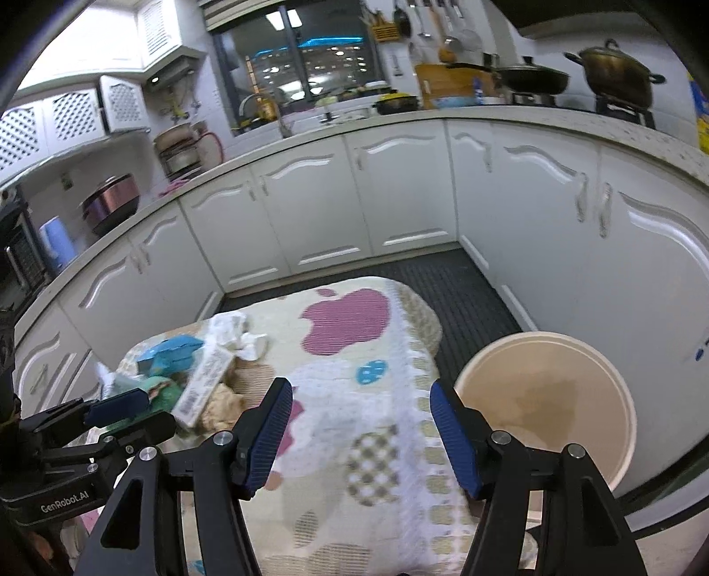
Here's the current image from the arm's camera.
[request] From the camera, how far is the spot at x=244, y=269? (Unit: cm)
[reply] 143.0 cm.
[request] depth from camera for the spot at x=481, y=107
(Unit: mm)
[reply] 586 mm.
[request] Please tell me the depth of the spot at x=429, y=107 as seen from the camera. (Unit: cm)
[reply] 102.9 cm.
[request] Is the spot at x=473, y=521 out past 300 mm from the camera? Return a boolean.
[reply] False
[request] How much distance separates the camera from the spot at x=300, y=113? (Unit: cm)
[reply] 131.4 cm.
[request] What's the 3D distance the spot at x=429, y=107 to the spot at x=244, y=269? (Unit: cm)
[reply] 131.0 cm.
